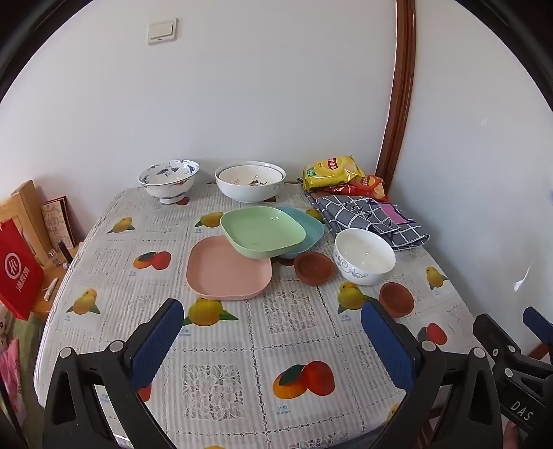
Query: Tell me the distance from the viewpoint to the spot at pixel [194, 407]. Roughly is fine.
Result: 19 centimeters
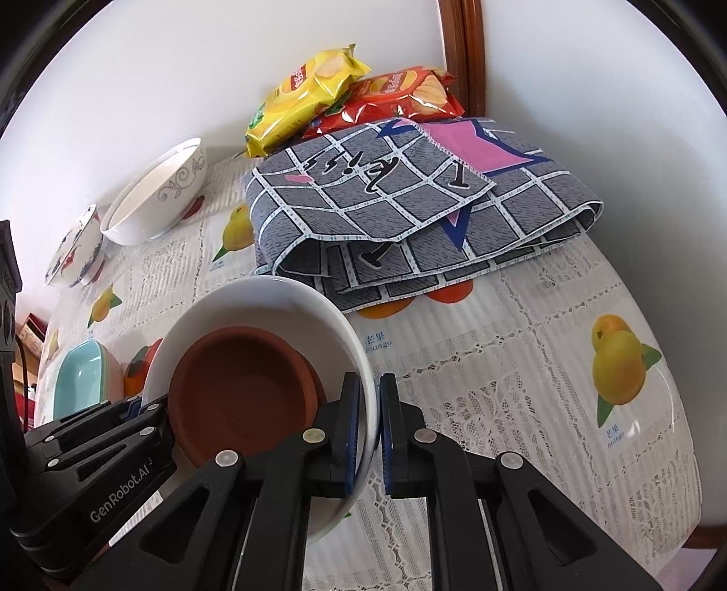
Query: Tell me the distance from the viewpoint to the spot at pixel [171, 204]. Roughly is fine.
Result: 26 centimeters
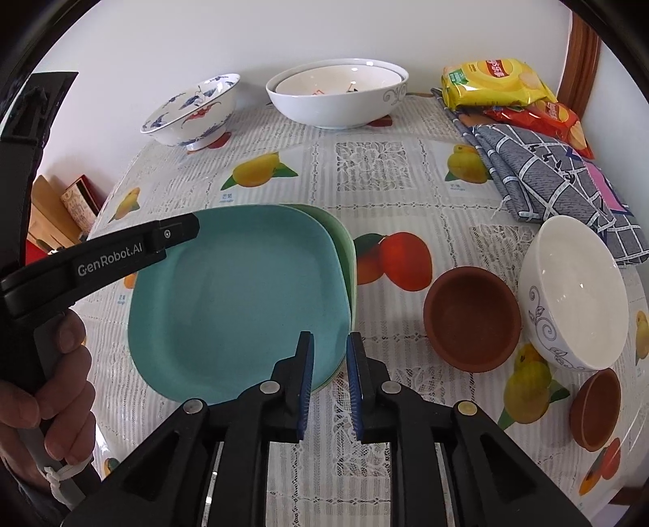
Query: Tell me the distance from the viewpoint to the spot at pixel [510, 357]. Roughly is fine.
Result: 15 centimeters
